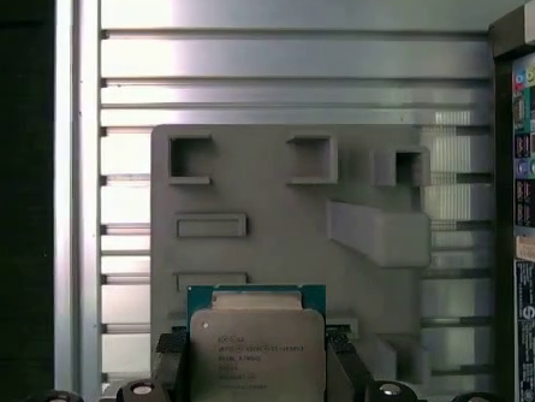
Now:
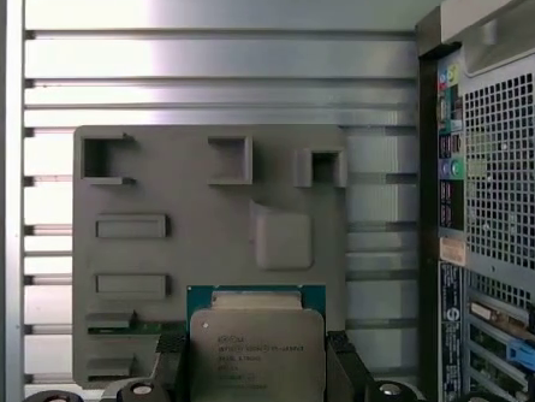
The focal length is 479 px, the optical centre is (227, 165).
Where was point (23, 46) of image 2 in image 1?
[99, 45]
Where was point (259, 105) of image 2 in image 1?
[333, 105]
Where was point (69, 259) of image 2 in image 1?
[146, 258]
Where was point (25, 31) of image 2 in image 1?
[101, 31]
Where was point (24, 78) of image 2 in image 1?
[100, 78]
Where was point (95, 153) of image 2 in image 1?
[175, 152]
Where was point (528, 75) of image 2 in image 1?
out of view
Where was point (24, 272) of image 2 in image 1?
[101, 271]
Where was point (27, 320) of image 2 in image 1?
[104, 319]
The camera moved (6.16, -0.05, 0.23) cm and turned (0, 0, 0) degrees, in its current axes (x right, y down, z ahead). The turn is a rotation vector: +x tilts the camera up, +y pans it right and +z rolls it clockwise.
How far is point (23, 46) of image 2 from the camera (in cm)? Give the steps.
In image 1: (99, 45)
Lens distortion: small
Corrected for the turn = (99, 45) rotated by (0, 0, 0) degrees = (99, 45)
Disparity in x = 99 − 23 = 76 px
Pixels from centre = 99 − 227 = -128 px
Depth = (focal length × move right − pixels from centre × move ahead) ÷ disparity = (479 × 6.16 − (-128) × 0.23) ÷ 76 = (2950.64 − (-29.44)) ÷ 76 = 2980.08 ÷ 76 = 39.2 cm
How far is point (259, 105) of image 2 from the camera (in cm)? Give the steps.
In image 1: (333, 105)
Lens distortion: small
Corrected for the turn = (333, 105) rotated by (0, 0, 0) degrees = (333, 105)
Disparity in x = 333 − 259 = 74 px
Pixels from centre = 333 − 227 = 106 px
Depth = (focal length × move right − pixels from centre × move ahead) ÷ disparity = (479 × 6.16 − 106 × 0.23) ÷ 74 = (2950.64 − 24.38) ÷ 74 = 2926.26 ÷ 74 = 39.5 cm
